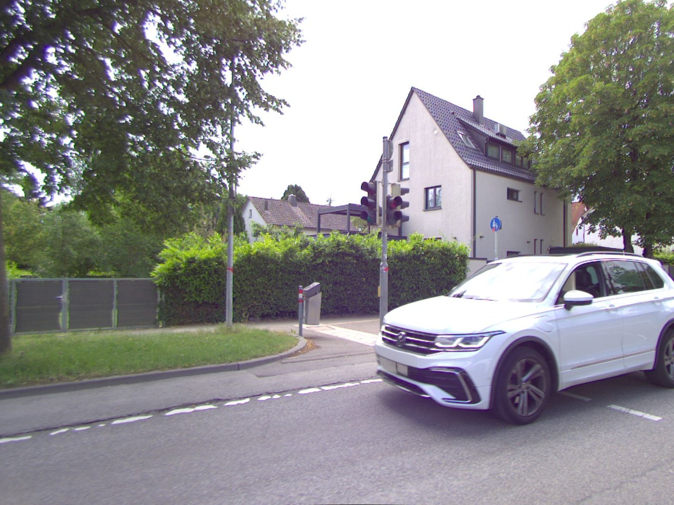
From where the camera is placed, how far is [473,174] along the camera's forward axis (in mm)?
20582

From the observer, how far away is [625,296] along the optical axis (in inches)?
175

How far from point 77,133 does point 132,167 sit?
998 mm

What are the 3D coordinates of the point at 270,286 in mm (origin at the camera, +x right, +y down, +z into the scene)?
(-2198, 1106, 13941)

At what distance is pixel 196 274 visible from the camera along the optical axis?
13.4m

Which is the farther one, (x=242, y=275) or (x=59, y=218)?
(x=59, y=218)

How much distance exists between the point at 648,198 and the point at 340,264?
15118 millimetres

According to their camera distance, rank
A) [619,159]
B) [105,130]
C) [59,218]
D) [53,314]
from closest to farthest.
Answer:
1. [105,130]
2. [53,314]
3. [619,159]
4. [59,218]

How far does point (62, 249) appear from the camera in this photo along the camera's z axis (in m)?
26.9

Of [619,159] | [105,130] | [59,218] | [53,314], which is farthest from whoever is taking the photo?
[59,218]

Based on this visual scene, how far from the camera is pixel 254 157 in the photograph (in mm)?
8790

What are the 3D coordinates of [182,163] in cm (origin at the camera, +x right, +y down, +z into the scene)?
(-306, -169, 845)

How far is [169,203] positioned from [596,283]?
7016 millimetres

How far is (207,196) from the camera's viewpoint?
27.2 ft

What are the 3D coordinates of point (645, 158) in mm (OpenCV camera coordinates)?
(15774, -4653, 20362)

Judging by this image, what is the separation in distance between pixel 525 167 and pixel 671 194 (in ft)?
28.1

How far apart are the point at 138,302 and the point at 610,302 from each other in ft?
42.5

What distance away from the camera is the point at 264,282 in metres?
13.8

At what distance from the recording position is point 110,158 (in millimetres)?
6926

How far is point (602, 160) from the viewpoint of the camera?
19934 millimetres

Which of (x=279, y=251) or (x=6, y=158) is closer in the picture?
(x=6, y=158)

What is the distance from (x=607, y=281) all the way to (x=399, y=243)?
9.00 meters

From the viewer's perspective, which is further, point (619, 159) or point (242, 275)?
point (619, 159)
